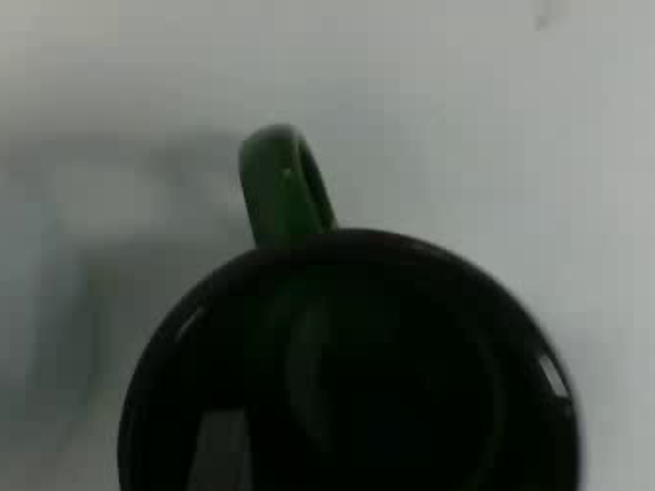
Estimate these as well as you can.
Query: What distance is the spot at pixel (246, 375) from the camera at? (Unit: centimetres)
Result: 28.5 cm
Query: does the spot at pixel (188, 316) sit closer to the lens than the spot at pixel (406, 228) does
Result: yes
Query: Any idea how far the spot at pixel (595, 12) is from the spot at pixel (188, 316)? (Unit: centimetres)
Result: 12.8 cm
Query: Please give distance of the spot at pixel (246, 375) from the spot at pixel (509, 232). (Unit: centimetres)
Result: 7.7 cm
Query: dist the spot at pixel (533, 43) to the spot at pixel (622, 441)? (Unit: centimetres)
Result: 10.4 cm
Query: Can you tell how far the spot at pixel (622, 441) is from the camera? (Unit: centimetres)
Result: 30.4 cm
Query: What's the distance to the spot at pixel (595, 12) from the camera position? (Unit: centimetres)
Result: 29.8 cm
Query: Depth to the spot at pixel (509, 232), please. (Unit: centimetres)
Result: 30.3 cm
